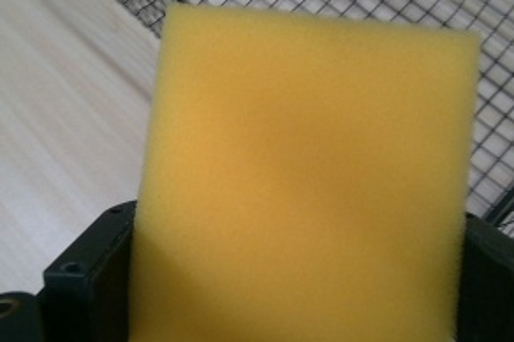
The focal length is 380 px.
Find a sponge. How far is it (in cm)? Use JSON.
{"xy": [305, 214], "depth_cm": 7.6}
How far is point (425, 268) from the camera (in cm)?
7.7
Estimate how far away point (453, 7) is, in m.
0.243
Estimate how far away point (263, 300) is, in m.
0.077
